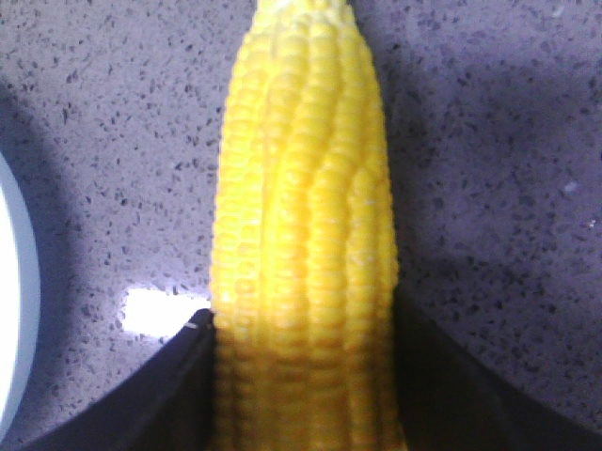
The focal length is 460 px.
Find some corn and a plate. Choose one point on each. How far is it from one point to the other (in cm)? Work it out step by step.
Corn: pixel (304, 268), depth ≈ 9.9 cm
Plate: pixel (20, 272), depth ≈ 14.6 cm
Difference across the image ≈ 8.8 cm
Depth difference = 14.6 − 9.9 = 4.7 cm
Total distance = √(difference across the image² + depth difference²) = √(8.8² + 4.7²) = 10.0 cm
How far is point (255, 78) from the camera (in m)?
0.11
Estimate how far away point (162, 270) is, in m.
0.15
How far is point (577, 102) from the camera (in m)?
0.14
